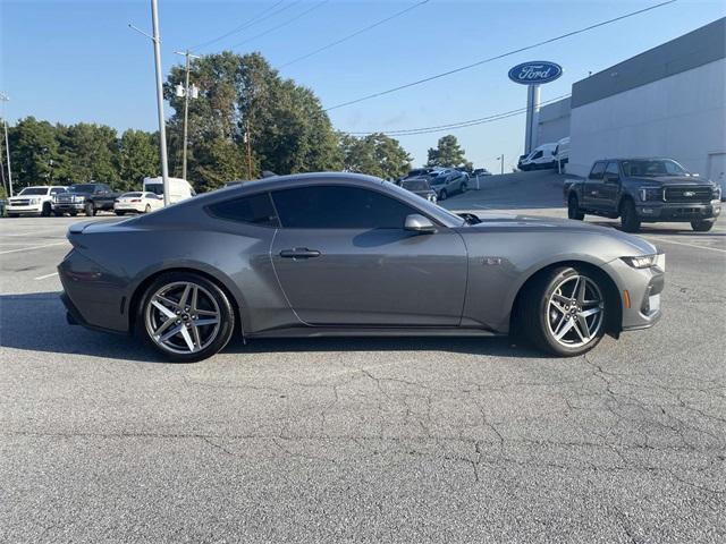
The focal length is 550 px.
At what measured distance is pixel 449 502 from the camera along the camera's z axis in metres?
2.49

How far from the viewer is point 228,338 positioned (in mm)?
4332

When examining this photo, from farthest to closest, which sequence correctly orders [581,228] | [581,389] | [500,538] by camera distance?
[581,228]
[581,389]
[500,538]

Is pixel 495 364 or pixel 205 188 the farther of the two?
pixel 205 188

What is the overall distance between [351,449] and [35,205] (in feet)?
104

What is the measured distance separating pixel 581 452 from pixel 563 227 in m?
2.07

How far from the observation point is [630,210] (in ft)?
44.2

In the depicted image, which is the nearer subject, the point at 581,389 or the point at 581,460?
the point at 581,460

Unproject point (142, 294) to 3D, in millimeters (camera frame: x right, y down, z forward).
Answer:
(-1750, 175, 4355)

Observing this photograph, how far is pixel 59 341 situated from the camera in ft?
16.6

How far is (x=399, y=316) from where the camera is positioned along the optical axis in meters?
4.27

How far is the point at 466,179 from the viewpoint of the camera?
131 feet

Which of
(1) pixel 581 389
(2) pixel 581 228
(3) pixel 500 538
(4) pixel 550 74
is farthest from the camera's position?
(4) pixel 550 74

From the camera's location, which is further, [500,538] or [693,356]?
[693,356]

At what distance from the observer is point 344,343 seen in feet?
15.6

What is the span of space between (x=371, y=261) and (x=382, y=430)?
1412 mm

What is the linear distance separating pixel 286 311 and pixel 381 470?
181cm

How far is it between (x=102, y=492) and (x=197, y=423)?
2.48 ft

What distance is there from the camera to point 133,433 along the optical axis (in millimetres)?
3219

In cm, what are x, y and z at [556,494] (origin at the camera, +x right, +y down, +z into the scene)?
(89, 103, 254)

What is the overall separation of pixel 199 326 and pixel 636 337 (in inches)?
149

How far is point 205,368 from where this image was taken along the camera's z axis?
13.9ft

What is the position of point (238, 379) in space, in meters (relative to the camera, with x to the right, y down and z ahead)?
(-0.91, 0.79, 4.02)
